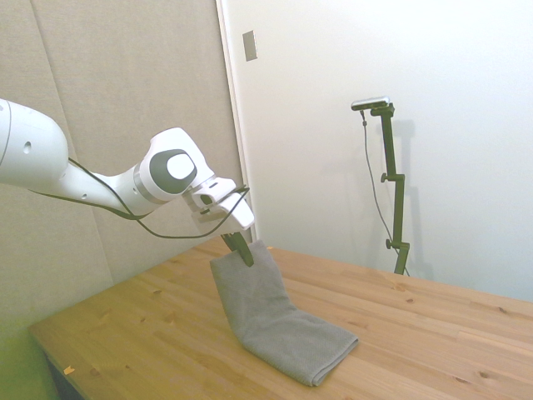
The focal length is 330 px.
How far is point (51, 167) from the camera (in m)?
0.454
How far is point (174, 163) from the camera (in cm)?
61.7
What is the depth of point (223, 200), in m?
0.665
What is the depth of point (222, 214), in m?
0.704
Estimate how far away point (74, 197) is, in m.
0.575
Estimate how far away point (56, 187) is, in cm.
51.1
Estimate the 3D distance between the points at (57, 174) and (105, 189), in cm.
15.5
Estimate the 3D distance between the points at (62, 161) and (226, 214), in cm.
31.4
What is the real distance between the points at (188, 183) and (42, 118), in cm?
25.8
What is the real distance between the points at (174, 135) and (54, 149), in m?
0.252
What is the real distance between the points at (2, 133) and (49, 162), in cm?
6.2
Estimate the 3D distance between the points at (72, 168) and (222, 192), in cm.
26.8
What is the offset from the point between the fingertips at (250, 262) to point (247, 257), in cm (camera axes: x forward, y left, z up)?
-1.3, 0.5, 1.2
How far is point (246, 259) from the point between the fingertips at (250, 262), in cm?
2.1
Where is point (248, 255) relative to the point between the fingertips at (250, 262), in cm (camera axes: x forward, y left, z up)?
-1.2, 0.3, 1.8
